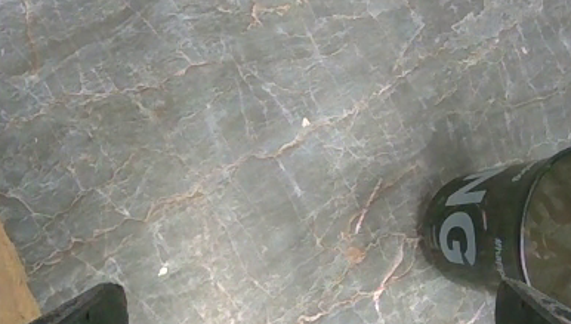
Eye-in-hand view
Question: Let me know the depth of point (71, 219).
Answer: approximately 11.4 in

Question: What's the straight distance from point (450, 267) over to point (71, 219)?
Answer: approximately 7.9 in

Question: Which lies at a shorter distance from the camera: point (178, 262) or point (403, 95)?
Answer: point (178, 262)

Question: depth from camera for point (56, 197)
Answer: approximately 11.3 in

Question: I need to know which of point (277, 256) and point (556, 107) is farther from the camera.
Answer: point (556, 107)

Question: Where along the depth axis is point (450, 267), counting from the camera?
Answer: approximately 13.9 in

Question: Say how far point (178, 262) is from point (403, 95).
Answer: approximately 6.3 in

